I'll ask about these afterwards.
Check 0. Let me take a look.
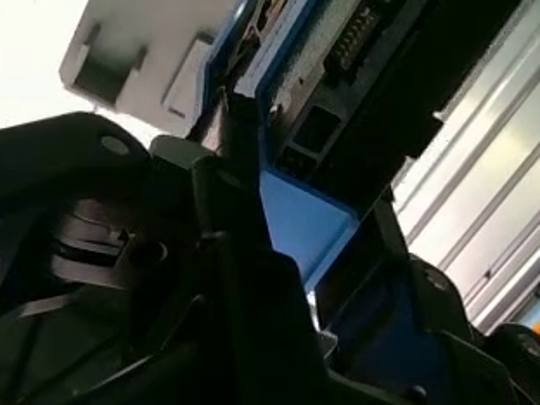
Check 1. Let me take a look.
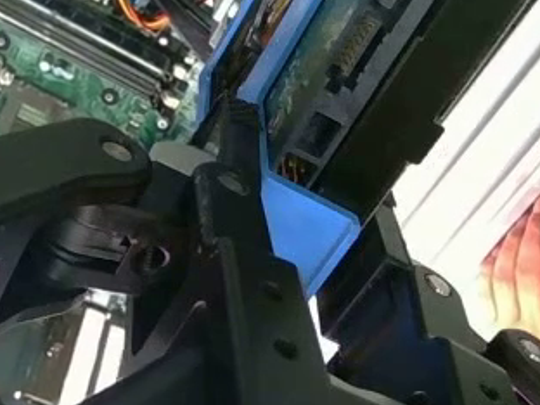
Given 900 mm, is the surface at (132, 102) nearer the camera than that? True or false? true
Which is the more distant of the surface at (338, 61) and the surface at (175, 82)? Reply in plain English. That would be the surface at (175, 82).
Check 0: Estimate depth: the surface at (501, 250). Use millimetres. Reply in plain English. Depth: 557 mm.
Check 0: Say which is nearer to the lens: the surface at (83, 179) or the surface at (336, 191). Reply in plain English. Should be the surface at (83, 179).
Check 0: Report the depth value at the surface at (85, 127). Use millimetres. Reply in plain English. Estimated at 106 mm.
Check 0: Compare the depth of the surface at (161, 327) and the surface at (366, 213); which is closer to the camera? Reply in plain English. The surface at (161, 327) is nearer the lens.
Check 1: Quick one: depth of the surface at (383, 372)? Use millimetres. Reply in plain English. Its depth is about 115 mm.
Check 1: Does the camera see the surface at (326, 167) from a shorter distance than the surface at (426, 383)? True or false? false
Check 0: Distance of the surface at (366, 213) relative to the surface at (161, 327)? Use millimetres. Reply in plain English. Best guess: 49 mm.
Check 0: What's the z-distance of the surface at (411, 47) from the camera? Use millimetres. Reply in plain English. Its depth is about 117 mm.
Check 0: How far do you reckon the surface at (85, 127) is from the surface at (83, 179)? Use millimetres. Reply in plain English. I get 12 mm.
